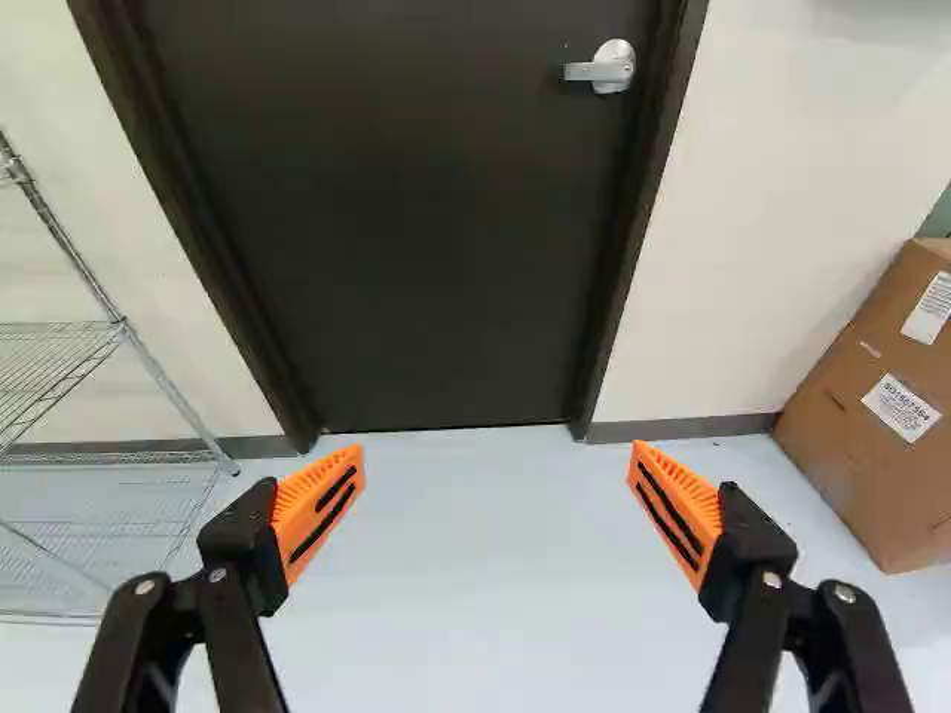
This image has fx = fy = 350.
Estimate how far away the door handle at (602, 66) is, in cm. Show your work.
Real size ≈ 13.1 cm
Endpoints: (563, 66), (635, 66)
Size in pixels = 635 - 563 = 72 px
Distance from the camera = focal length · real size / size in pixels = 350 · 13.1 / 72 = 63.7 cm
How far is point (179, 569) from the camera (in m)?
0.924
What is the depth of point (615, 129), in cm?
74.0
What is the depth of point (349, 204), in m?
0.828
